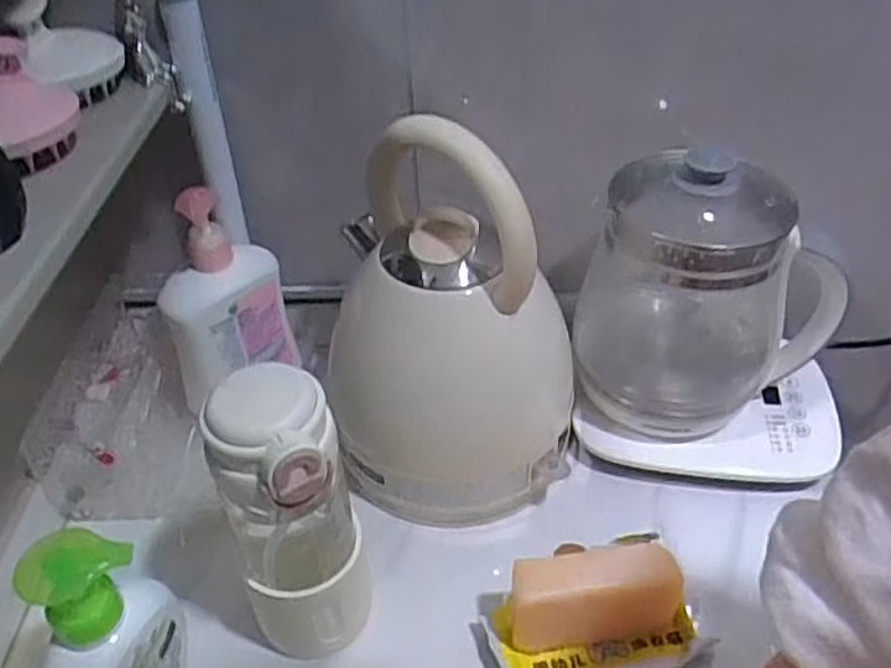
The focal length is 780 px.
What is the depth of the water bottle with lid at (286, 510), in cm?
45.2
